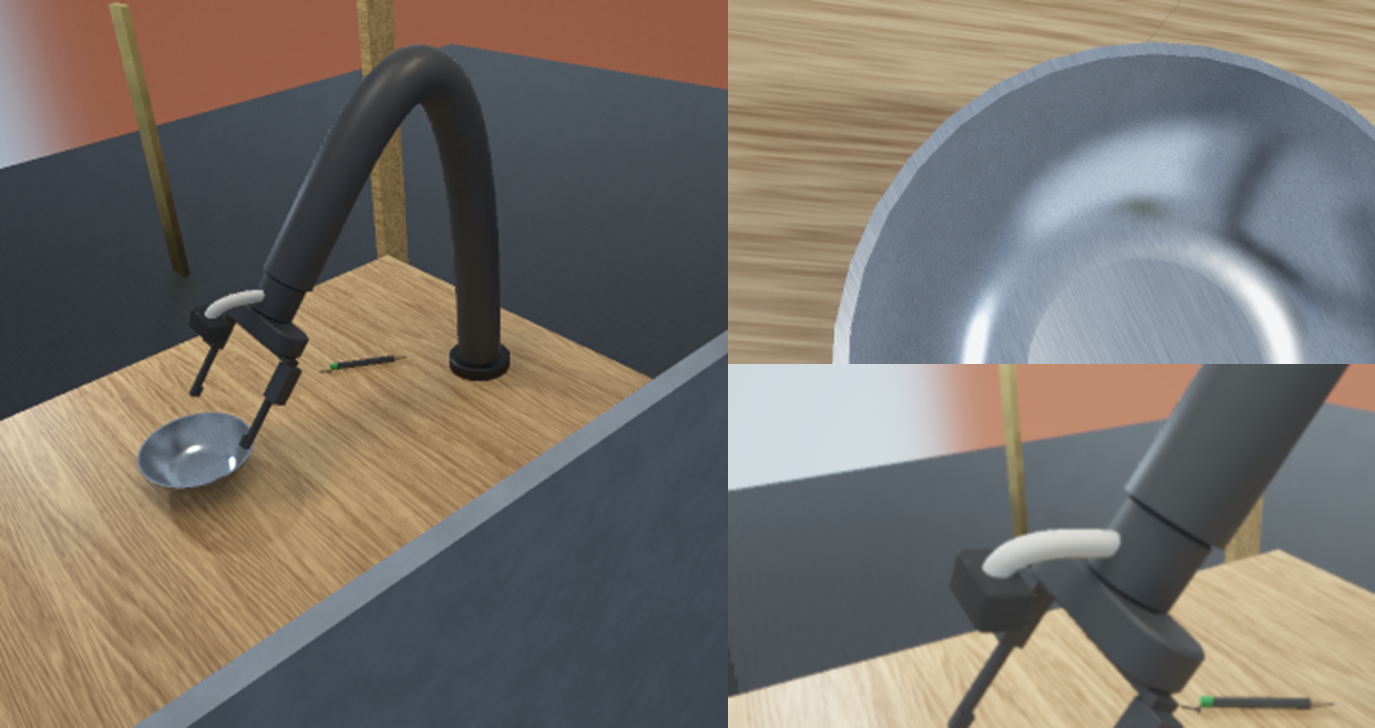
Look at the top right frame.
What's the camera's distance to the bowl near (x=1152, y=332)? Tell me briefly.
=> 22.5 cm.
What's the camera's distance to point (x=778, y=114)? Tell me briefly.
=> 23.3 cm.
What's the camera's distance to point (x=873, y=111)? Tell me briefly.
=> 23.7 cm.
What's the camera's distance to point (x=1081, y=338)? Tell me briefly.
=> 22.2 cm.
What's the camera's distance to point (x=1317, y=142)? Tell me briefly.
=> 21.7 cm.
